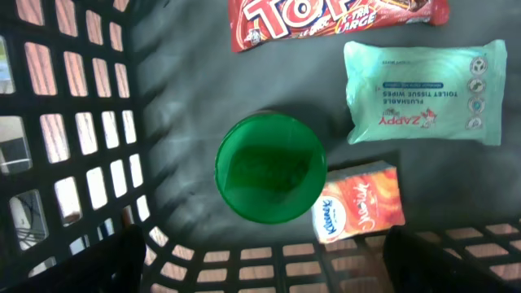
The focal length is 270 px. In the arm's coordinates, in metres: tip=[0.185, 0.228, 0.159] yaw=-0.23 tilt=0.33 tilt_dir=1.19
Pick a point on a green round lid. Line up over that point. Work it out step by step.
Green round lid: at (270, 166)
Going straight down, the gripper lands at: (255, 190)
Offset right in the picture ≈ 0.009 m
Offset up in the picture ≈ 0.014 m
Picture right, in the arm's axes = (cos(yaw), sin(yaw)) = (cos(-0.23), sin(-0.23)) = (0.974, -0.228)
Picture up, in the arm's axes = (-sin(yaw), cos(yaw)) = (0.228, 0.974)
Move = offset right × picture right + offset up × picture up = 0.009 × (0.974, -0.228) + 0.014 × (0.228, 0.974) = (0.012, 0.012) m
Target = tip + move = (0.185, 0.228) + (0.012, 0.012) = (0.197, 0.240) m
Length of the move = √(0.012² + 0.012²) = 0.017 m
Lined up to begin with (within 0.02 m)? 0.017 < 0.02, so yes
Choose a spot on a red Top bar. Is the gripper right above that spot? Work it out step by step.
Red Top bar: at (334, 19)
Going straight down, the gripper lands at: (255, 190)
Offset right in the picture ≈ 0.064 m
Offset up in the picture ≈ 0.121 m
Picture right, in the arm's axes = (cos(yaw), sin(yaw)) = (cos(-0.23), sin(-0.23)) = (0.974, -0.228)
Picture up, in the arm's axes = (-sin(yaw), cos(yaw)) = (0.228, 0.974)
Move = offset right × picture right + offset up × picture up = 0.064 × (0.974, -0.228) + 0.121 × (0.228, 0.974) = (0.090, 0.103) m
Target = tip + move = (0.185, 0.228) + (0.090, 0.103) = (0.275, 0.331) m
Length of the move = √(0.090² + 0.103²) = 0.137 m
Lined up (within 0.02 m)? 0.137 ≥ 0.02, so no
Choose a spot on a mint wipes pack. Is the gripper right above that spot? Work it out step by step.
Mint wipes pack: at (423, 93)
Going straight down, the gripper lands at: (255, 190)
Offset right in the picture ≈ 0.136 m
Offset up in the picture ≈ 0.064 m
Picture right, in the arm's axes = (cos(yaw), sin(yaw)) = (cos(-0.23), sin(-0.23)) = (0.974, -0.228)
Picture up, in the arm's axes = (-sin(yaw), cos(yaw)) = (0.228, 0.974)
Move = offset right × picture right + offset up × picture up = 0.136 × (0.974, -0.228) + 0.064 × (0.228, 0.974) = (0.147, 0.031) m
Target = tip + move = (0.185, 0.228) + (0.147, 0.031) = (0.332, 0.259) m
Length of the move = √(0.147² + 0.031²) = 0.150 m
Lined up (within 0.02 m)? 0.150 ≥ 0.02, so no
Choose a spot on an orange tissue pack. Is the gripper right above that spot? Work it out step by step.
Orange tissue pack: at (357, 203)
Going straight down, the gripper lands at: (255, 190)
Offset right in the picture ≈ 0.086 m
Offset up in the picture ≈ -0.027 m
Picture right, in the arm's axes = (cos(yaw), sin(yaw)) = (cos(-0.23), sin(-0.23)) = (0.974, -0.228)
Picture up, in the arm's axes = (-sin(yaw), cos(yaw)) = (0.228, 0.974)
Move = offset right × picture right + offset up × picture up = 0.086 × (0.974, -0.228) + (-0.027) × (0.228, 0.974) = (0.078, -0.046) m
Target = tip + move = (0.185, 0.228) + (0.078, -0.046) = (0.263, 0.182) m
Length of the move = √(0.078² + (-0.046)²) = 0.091 m
Lined up (within 0.02 m)? 0.091 ≥ 0.02, so no
